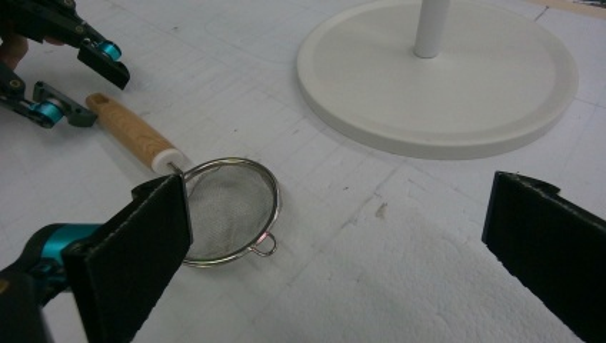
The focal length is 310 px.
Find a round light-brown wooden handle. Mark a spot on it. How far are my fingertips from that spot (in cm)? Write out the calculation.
Where the fingertips would meet: pixel (327, 189), depth ~ 11.2 cm
Round light-brown wooden handle: pixel (150, 146), depth ~ 20.0 cm
Forward = object depth - fingertip depth = 20.0 - 11.2 = 8.8 cm
Right of the fingertips ~ -10.7 cm
Down from the fingertips ~ -2.3 cm
Total distance = sqrt(forward**2 + right**2 + down**2) = sqrt(8.8**2 + (-10.7)**2 + (-2.3)**2) = 14.0 cm
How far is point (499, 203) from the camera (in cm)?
8.7
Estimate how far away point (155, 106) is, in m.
0.254
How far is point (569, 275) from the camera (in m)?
0.069
